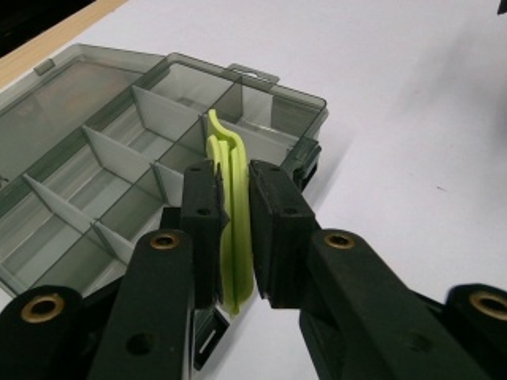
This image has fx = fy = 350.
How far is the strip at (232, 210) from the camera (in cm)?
9.7
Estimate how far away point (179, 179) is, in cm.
19.6
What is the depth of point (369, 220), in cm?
21.1
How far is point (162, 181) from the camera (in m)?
0.208
